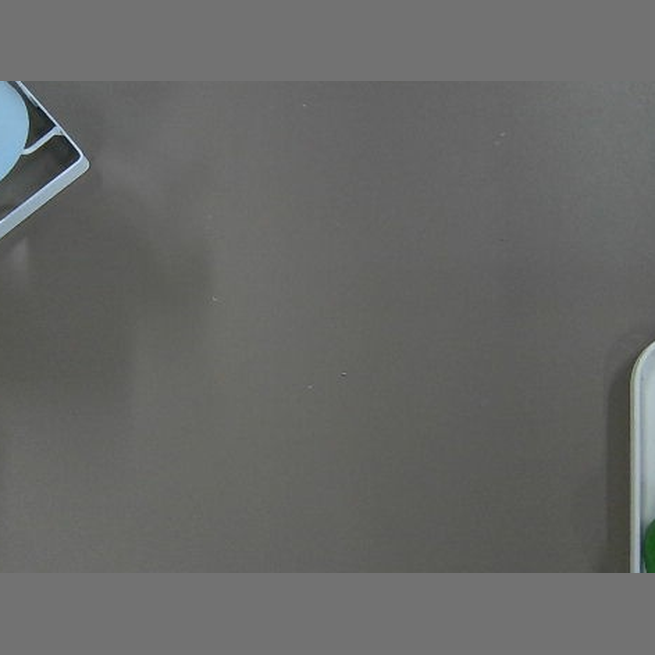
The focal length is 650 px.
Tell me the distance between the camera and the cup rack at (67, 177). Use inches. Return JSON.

{"value_in": 15.2}

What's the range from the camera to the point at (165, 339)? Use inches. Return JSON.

{"value_in": 15.1}

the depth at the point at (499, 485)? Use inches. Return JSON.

{"value_in": 15.1}

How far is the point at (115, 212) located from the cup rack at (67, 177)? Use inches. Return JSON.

{"value_in": 1.4}

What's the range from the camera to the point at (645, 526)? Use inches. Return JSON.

{"value_in": 15.1}

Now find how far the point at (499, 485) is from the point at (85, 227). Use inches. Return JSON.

{"value_in": 11.5}

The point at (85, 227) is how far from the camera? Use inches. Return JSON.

{"value_in": 15.4}

